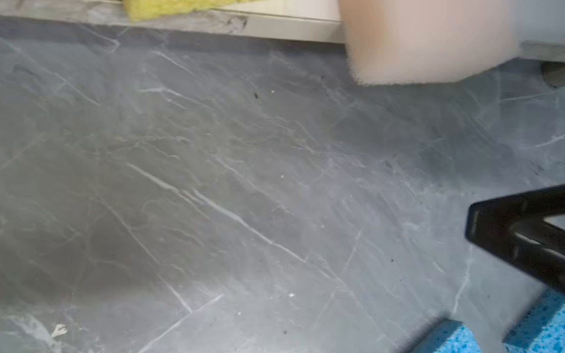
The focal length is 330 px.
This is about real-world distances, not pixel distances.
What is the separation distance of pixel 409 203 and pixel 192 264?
0.161 meters

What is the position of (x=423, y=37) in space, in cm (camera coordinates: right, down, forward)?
(5.4, -5.2, 16.1)

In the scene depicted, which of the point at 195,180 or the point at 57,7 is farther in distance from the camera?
the point at 195,180

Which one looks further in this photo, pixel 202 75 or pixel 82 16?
pixel 202 75

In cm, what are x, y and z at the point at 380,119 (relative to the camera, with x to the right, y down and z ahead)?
(6.3, -3.6, 26.1)

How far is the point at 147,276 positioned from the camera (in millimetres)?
167

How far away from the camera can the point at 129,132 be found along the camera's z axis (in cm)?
17.5

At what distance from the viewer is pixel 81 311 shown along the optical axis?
0.148 metres

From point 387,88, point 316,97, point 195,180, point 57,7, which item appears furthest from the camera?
point 387,88

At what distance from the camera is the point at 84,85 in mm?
168

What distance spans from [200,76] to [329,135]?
0.307 feet

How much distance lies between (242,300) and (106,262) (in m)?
0.082

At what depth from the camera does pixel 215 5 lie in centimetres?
13.6

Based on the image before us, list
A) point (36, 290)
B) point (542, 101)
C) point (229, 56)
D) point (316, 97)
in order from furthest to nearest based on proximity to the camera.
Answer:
point (542, 101)
point (316, 97)
point (229, 56)
point (36, 290)

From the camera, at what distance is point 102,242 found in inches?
6.26

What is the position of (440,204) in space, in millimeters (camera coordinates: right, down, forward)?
(109, 21, 275)

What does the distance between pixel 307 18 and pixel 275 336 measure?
16.0 cm

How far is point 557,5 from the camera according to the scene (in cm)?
23.8

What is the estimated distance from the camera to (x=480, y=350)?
0.252m

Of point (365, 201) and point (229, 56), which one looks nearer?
point (229, 56)

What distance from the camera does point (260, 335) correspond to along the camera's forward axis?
0.637 ft

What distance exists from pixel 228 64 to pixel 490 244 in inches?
6.23

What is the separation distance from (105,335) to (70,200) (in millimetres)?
70
